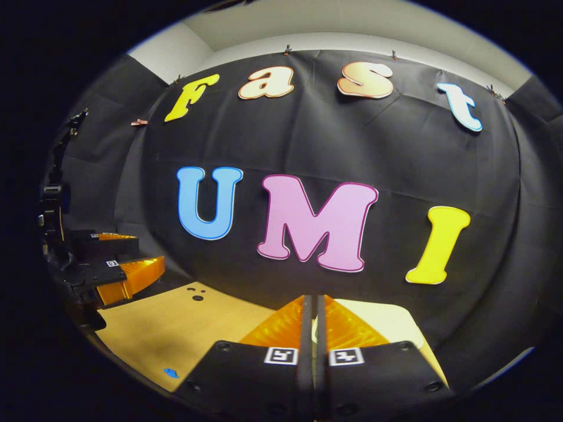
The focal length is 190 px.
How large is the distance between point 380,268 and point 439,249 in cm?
20.3

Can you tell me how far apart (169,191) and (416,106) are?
0.983 m

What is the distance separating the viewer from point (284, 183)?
21.83 inches

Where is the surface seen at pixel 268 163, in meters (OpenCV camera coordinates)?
(-0.043, -0.168, 0.571)

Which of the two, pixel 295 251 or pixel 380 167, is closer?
pixel 380 167

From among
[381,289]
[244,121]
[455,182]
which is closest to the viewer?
[455,182]

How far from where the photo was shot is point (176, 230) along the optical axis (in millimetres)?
731

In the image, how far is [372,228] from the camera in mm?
483

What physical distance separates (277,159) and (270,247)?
31.6cm

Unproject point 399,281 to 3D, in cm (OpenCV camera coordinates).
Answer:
(36.1, 25.2, 46.9)

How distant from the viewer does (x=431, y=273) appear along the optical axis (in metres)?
0.419

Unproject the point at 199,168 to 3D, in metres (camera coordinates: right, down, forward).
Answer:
(-0.309, -0.176, 0.633)

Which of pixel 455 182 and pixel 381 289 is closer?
pixel 455 182

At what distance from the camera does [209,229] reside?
2.182ft

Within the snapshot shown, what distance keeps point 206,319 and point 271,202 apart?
21.77 inches

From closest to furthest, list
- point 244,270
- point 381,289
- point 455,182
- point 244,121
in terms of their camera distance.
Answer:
point 455,182 < point 381,289 < point 244,121 < point 244,270

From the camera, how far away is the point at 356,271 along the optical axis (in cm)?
51.3

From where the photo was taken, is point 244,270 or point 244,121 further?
point 244,270

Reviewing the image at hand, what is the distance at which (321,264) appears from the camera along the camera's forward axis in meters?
0.551

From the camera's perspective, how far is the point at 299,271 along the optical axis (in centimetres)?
58.9

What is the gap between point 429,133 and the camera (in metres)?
0.394

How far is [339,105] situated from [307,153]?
215mm

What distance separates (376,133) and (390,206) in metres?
0.250
